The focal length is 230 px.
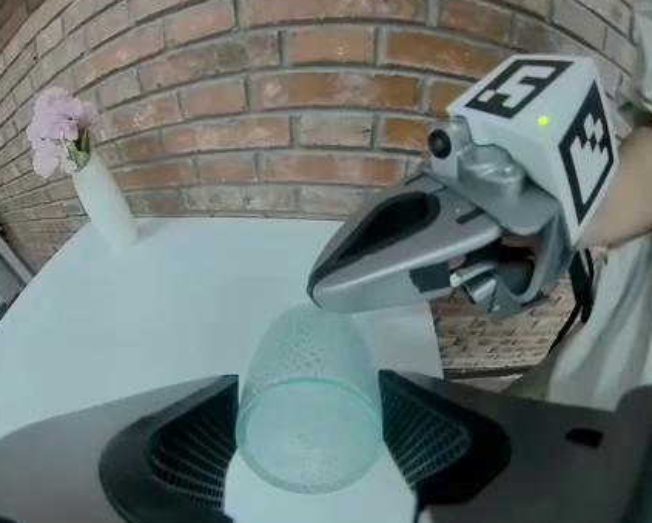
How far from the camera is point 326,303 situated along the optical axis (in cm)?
12.8

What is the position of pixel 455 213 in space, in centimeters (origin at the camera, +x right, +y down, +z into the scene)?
(6.6, -2.4, 11.0)

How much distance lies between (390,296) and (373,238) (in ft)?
0.138

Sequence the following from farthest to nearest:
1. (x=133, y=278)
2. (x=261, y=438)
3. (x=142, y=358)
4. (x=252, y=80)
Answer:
(x=133, y=278) > (x=252, y=80) > (x=142, y=358) > (x=261, y=438)

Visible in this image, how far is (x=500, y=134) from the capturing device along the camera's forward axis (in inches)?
3.66

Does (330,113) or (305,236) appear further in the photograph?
(305,236)

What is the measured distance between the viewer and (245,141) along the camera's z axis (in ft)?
1.104

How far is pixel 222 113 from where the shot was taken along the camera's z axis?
307 millimetres

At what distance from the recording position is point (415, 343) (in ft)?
0.823

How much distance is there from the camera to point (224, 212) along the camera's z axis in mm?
433

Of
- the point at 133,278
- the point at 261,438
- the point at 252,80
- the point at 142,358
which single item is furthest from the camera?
the point at 133,278

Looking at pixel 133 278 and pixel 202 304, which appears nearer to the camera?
pixel 202 304

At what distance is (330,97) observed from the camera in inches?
11.32

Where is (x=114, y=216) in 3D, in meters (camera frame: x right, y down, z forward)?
(-0.383, -0.084, 0.327)

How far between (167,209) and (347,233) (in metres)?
0.472

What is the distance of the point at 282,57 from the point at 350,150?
0.537 ft

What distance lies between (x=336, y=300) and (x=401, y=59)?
322 mm

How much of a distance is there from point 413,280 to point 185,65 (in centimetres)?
41.8

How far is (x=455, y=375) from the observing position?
2.669 ft

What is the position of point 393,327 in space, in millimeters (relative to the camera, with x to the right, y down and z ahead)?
(81, 79, 267)

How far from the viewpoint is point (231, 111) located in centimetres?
30.5

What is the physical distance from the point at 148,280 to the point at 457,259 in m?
0.412

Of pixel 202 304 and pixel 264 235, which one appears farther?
pixel 264 235
